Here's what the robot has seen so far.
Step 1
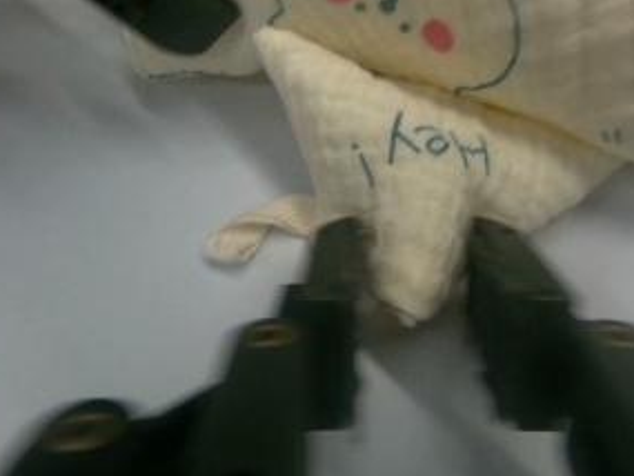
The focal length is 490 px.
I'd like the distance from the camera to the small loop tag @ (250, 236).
Around 130 mm.
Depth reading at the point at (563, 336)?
65 mm.
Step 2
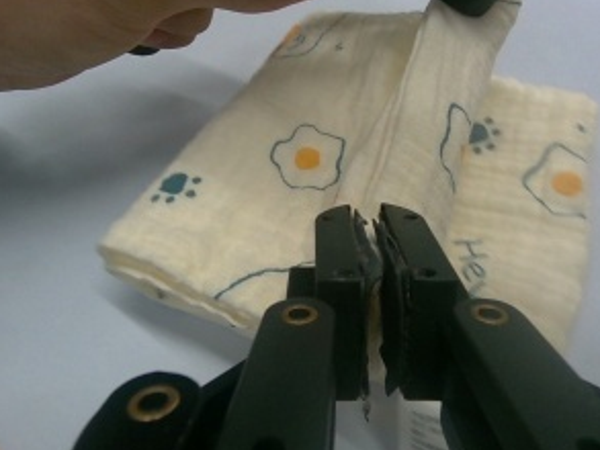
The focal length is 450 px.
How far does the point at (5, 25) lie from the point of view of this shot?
Looks like 148 mm.
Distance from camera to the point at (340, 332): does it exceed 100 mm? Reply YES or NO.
NO
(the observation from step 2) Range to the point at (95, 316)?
I'd say 173 mm.
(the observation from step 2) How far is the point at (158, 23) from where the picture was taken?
It's 155 mm away.
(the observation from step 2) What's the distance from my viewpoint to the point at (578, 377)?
53 mm, roughly.
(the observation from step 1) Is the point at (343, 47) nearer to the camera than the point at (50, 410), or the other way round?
The nearer one is the point at (343, 47).
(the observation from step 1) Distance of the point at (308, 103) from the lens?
The point at (308, 103) sits about 90 mm away.
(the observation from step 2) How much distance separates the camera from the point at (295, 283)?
The point at (295, 283) sits about 91 mm away.
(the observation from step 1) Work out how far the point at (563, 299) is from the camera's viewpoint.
That's 64 mm.
